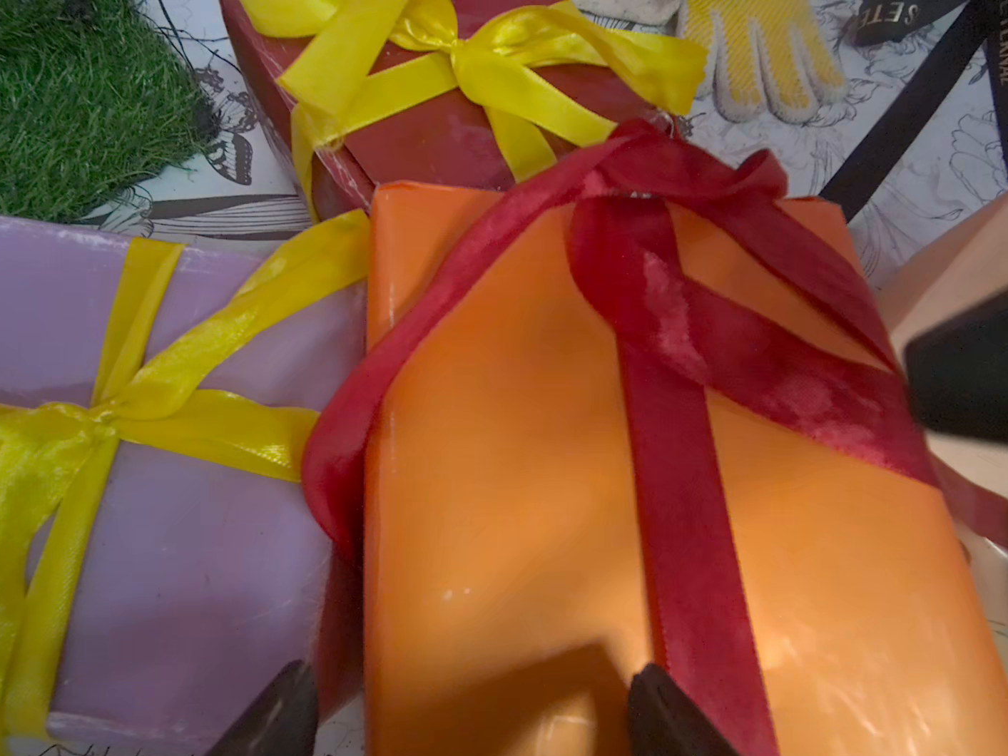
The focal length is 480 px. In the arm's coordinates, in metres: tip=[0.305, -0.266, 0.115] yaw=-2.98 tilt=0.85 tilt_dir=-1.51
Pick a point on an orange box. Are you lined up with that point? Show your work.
Orange box: at (508, 643)
Spot straight below the gripper: (475, 690)
Gap right in the image ~ 0.005 m
Gap up in the image ~ 0.008 m
Image right, in the arm's axes = (cos(yaw), sin(yaw)) = (cos(-2.98), sin(-2.98)) = (-0.987, -0.161)
Image up, in the arm's axes = (-sin(yaw), cos(yaw)) = (0.161, -0.987)
Move = gap right * image right + gap up * image up = 0.005 * (-0.987, -0.161) + 0.008 * (0.161, -0.987) = (-0.004, -0.009) m
Goal = tip + move = (0.305, -0.266) + (-0.004, -0.009) = (0.301, -0.275) m
Distance to move = sqrt((-0.004)**2 + (-0.009)**2) = 0.010 m
Lined up (within 0.02 m)? 0.010 < 0.02, so yes
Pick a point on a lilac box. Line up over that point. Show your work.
Lilac box: at (209, 548)
Spot straight below the gripper: (475, 690)
Gap right in the image ~ -0.065 m
Gap up in the image ~ 0.028 m
Image right, in the arm's axes = (cos(yaw), sin(yaw)) = (cos(-2.98), sin(-2.98)) = (-0.987, -0.161)
Image up, in the arm's axes = (-sin(yaw), cos(yaw)) = (0.161, -0.987)
Move = gap right * image right + gap up * image up = -0.065 * (-0.987, -0.161) + 0.028 * (0.161, -0.987) = (0.069, -0.017) m
Goal = tip + move = (0.305, -0.266) + (0.069, -0.017) = (0.374, -0.283) m
Distance to move = sqrt(0.069**2 + (-0.017)**2) = 0.071 m
Lined up to begin with (within 0.02 m)? 0.071 >= 0.02, so no
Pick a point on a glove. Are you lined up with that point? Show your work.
Glove: at (775, 60)
Spot straight below the gripper: (475, 690)
Gap right in the image ~ 0.214 m
Gap up in the image ~ 0.340 m
Image right, in the arm's axes = (cos(yaw), sin(yaw)) = (cos(-2.98), sin(-2.98)) = (-0.987, -0.161)
Image up, in the arm's axes = (-sin(yaw), cos(yaw)) = (0.161, -0.987)
Move = gap right * image right + gap up * image up = 0.214 * (-0.987, -0.161) + 0.340 * (0.161, -0.987) = (-0.156, -0.370) m
Goal = tip + move = (0.305, -0.266) + (-0.156, -0.370) = (0.149, -0.636) m
Distance to move = sqrt((-0.156)**2 + (-0.370)**2) = 0.402 m
Lined up (within 0.02 m)? 0.402 >= 0.02, so no
